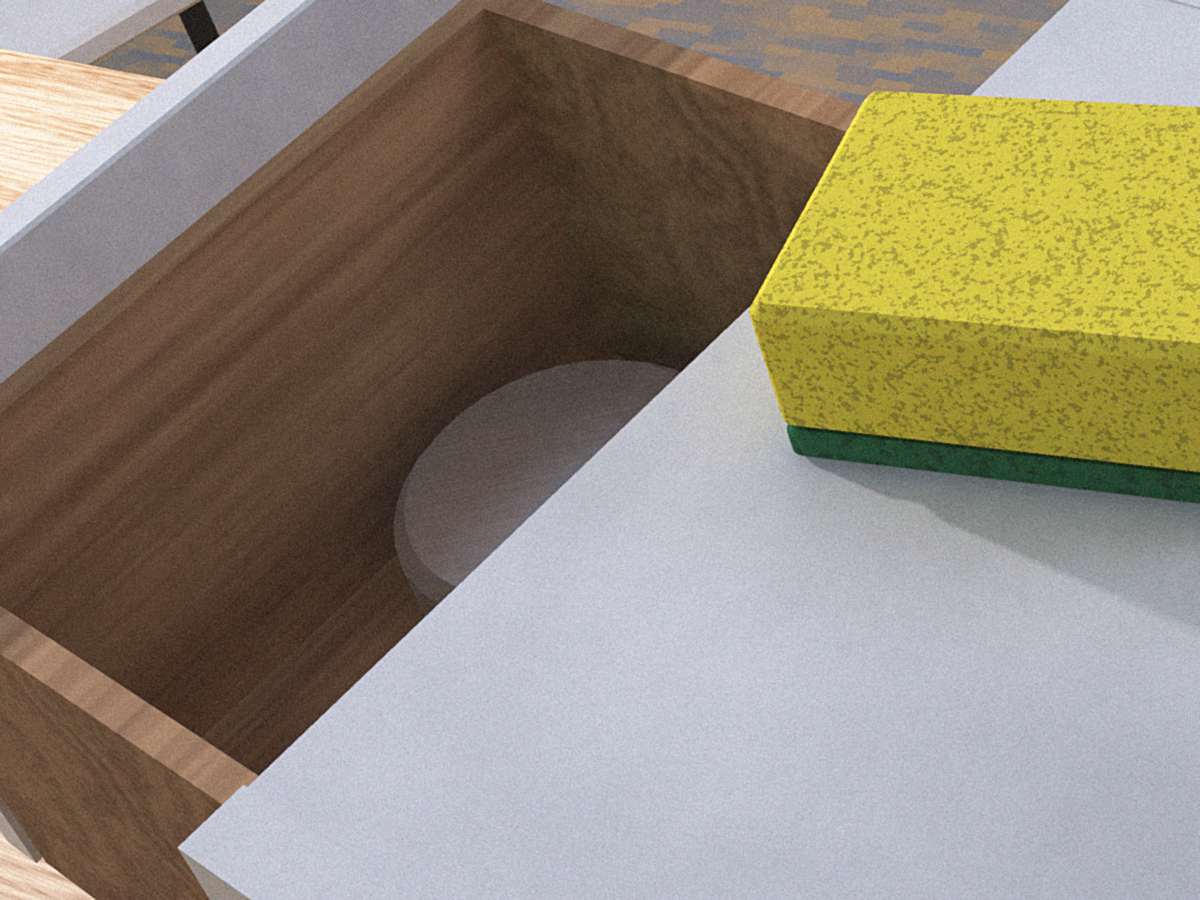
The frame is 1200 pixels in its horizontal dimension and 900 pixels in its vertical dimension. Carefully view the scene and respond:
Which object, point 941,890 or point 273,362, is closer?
point 941,890

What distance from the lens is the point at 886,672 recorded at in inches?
15.77

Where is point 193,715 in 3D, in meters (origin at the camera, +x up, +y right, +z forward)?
(-0.063, -0.097, 0.649)

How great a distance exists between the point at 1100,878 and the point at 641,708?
0.078 metres

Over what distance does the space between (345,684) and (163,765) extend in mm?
163

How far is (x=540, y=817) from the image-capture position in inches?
15.71

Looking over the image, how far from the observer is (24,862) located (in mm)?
886

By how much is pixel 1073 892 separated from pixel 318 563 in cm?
32.7

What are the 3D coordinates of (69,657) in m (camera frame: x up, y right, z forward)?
(-0.040, -0.101, 0.517)

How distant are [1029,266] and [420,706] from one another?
0.115 metres

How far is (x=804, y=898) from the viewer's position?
375 mm

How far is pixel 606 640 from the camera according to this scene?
0.421 m

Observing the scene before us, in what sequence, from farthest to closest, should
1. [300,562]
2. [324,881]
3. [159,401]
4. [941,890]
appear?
[300,562] > [159,401] > [324,881] > [941,890]

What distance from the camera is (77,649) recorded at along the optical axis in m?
0.616

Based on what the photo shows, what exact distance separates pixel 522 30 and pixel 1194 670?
0.297 metres

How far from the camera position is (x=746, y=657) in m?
0.410

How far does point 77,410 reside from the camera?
0.593 metres

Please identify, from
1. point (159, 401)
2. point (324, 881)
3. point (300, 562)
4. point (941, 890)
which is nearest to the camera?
point (941, 890)

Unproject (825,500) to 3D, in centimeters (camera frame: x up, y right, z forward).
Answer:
(-0.8, 3.6, 42.9)

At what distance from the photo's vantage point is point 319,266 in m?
0.629

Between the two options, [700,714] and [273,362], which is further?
[273,362]

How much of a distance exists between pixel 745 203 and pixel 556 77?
2.27 inches
